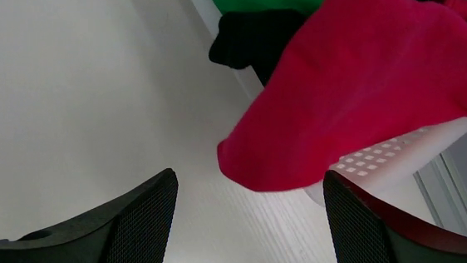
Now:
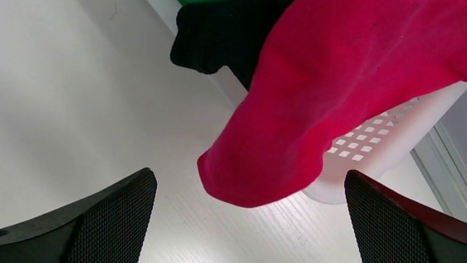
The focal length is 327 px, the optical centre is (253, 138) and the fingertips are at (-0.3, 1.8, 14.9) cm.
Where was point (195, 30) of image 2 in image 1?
[232, 32]
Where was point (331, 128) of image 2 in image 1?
[338, 137]
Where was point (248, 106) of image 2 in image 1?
[264, 98]
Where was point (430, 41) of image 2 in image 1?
[435, 71]
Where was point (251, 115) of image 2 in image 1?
[268, 106]
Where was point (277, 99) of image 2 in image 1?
[291, 94]
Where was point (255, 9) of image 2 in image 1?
[284, 21]
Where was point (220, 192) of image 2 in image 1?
[233, 173]
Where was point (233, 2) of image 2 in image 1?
[267, 13]
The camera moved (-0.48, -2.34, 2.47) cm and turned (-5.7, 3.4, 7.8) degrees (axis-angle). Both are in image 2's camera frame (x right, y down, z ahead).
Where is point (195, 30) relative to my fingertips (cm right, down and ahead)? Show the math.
Same point in image 1: (232, 32)
Lens distortion: small
With the camera's turn undone = (232, 32) rotated by (5.7, -3.4, -7.8) degrees = (194, -1)
Parallax in y = -1 - 30 = -31 px
Pixels from centre = -1 - 138 = -139 px
Depth = (focal length * move down - pixels from centre * move ahead) / parallax = (327 * (-2.34) - (-139) * 2.47) / (-31) = (-765.18 - (-343.33)) / (-31) = -421.85 / (-31) = 13.6 cm
Right of the camera = (x - centre x) * depth / focal length = (195 - 253) * 13.6 / 327 = -2.4 cm
Down from the camera = (y - centre y) * depth / focal length = (30 - 138) * 13.6 / 327 = -4.5 cm
From the fingertips = (right, down, depth) - fingertips = (-2.4, -4.5, 13.6) - (-0.3, 1.8, 14.9) = (-2.1, -6.3, -1.3) cm
Is that point where the fingertips would close? no
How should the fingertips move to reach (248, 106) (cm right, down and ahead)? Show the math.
Same point in image 1: (264, 98)
Lens distortion: small
With the camera's turn undone = (264, 98) rotated by (5.7, -3.4, -7.8) degrees = (237, 65)
Parallax in y = 65 - 106 = -41 px
Pixels from centre = 65 - 138 = -73 px
Depth = (focal length * move down - pixels from centre * move ahead) / parallax = (327 * (-2.34) - (-73) * 2.47) / (-41) = (-765.18 - (-180.31)) / (-41) = -584.87 / (-41) = 14.3 cm
Right of the camera = (x - centre x) * depth / focal length = (248 - 253) * 14.3 / 327 = -0.2 cm
Down from the camera = (y - centre y) * depth / focal length = (106 - 138) * 14.3 / 327 = -1.4 cm
From the fingertips = (right, down, depth) - fingertips = (-0.2, -1.4, 14.3) - (-0.3, 1.8, 14.9) = (0.1, -3.2, -0.6) cm
Is that point where the fingertips would close? no
